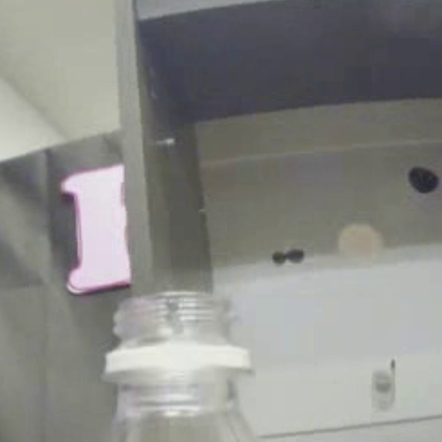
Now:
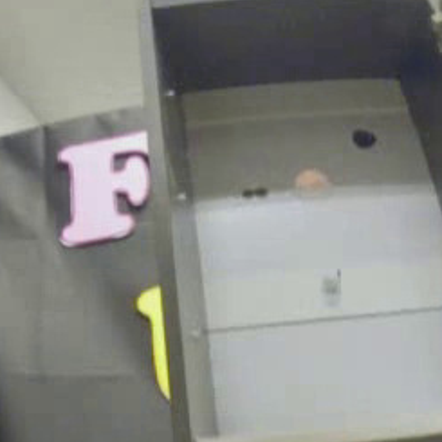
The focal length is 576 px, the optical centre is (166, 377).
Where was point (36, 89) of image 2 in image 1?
[50, 96]
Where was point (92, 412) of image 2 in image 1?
out of view
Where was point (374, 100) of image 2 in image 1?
[434, 127]
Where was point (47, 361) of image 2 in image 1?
[53, 432]
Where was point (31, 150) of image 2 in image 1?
[33, 179]
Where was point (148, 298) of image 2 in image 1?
hidden
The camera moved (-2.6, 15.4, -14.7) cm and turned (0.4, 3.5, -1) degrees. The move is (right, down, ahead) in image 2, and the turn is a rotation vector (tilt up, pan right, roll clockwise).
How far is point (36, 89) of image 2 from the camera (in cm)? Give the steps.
In image 1: (50, 96)
Lens distortion: too large to triangulate
Depth by eye ≈ 275.6 cm
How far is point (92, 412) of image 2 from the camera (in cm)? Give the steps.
In image 1: out of view, so can't triangulate
Depth by eye ≈ 112.2 cm
